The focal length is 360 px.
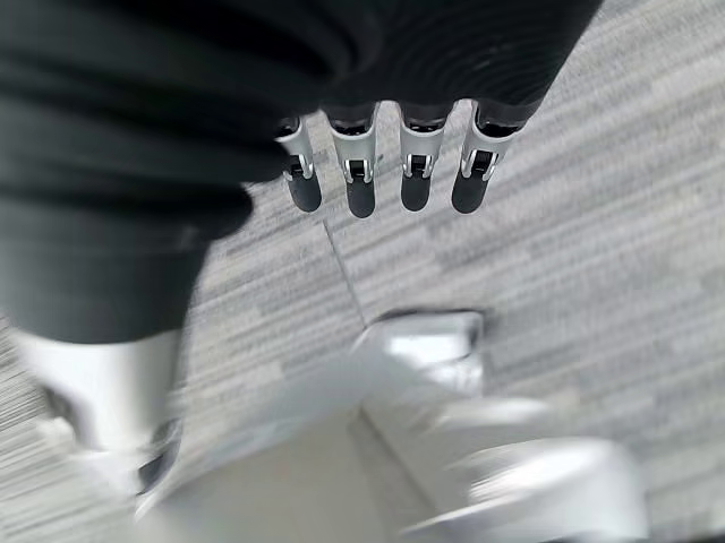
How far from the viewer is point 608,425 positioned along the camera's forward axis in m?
0.514

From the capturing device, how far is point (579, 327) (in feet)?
1.715

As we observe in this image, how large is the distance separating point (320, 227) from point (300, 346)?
8.20 inches

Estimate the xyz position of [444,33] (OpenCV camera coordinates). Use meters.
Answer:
(0.017, -0.044, 0.062)

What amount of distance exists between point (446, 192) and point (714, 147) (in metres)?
0.357

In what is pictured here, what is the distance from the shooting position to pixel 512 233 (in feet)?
1.777

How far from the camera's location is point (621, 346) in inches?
20.10

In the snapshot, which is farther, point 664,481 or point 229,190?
point 664,481

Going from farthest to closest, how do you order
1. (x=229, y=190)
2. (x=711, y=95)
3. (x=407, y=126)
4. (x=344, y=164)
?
1. (x=711, y=95)
2. (x=344, y=164)
3. (x=407, y=126)
4. (x=229, y=190)

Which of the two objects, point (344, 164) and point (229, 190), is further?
point (344, 164)

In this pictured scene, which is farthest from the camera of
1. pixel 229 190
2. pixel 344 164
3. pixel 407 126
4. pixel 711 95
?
pixel 711 95

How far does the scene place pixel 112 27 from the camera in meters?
0.040

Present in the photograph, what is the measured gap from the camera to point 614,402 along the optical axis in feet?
1.681

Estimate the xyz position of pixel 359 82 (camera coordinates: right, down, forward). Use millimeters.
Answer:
(3, -40, 69)

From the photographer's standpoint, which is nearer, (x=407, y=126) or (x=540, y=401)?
(x=407, y=126)

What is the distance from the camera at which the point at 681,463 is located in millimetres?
493

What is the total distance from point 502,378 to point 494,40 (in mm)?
557

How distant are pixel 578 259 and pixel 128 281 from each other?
1.952 ft

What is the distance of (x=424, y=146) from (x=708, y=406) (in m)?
0.616

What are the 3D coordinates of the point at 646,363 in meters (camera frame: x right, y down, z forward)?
(0.422, 0.105, 0.504)

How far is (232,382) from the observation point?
65.3 centimetres

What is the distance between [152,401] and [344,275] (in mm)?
486

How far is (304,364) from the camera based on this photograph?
62.0 centimetres
